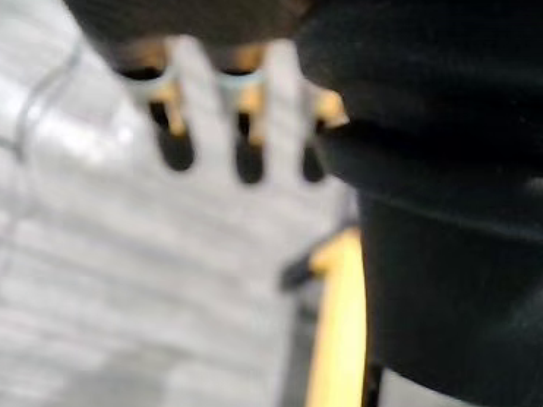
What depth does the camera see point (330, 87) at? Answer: 85 millimeters.
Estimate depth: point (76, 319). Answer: 553 millimeters.
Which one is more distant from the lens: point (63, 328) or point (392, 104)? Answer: Point (63, 328).
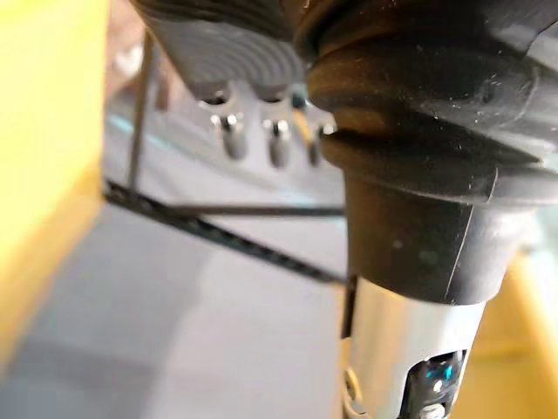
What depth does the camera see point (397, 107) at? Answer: 61 millimeters.
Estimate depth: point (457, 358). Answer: 90 millimeters.
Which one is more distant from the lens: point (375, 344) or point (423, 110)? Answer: Point (375, 344).
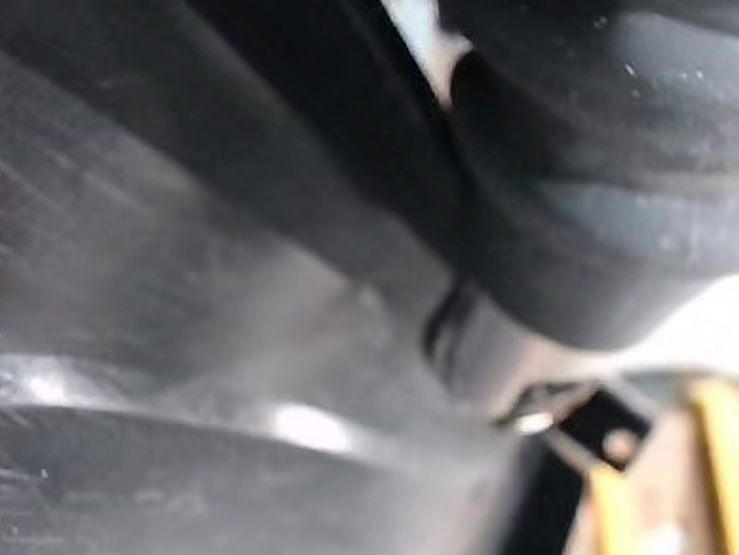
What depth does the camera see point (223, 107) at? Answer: 79 millimeters.
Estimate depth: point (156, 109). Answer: 81 millimeters.
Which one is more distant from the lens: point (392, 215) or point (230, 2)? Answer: Point (392, 215).
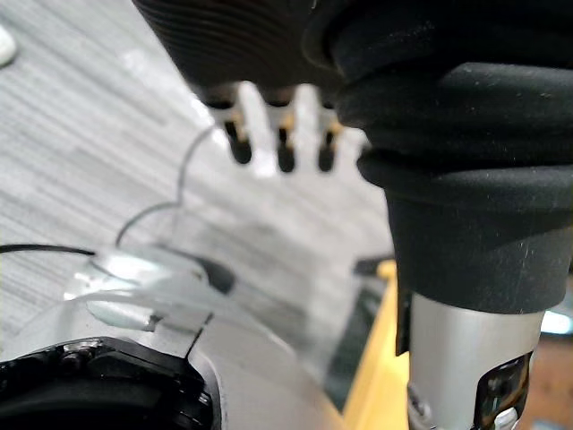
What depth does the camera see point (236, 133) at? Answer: 190 millimeters.
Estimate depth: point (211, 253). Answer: 565 millimeters.
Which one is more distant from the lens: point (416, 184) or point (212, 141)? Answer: Point (212, 141).
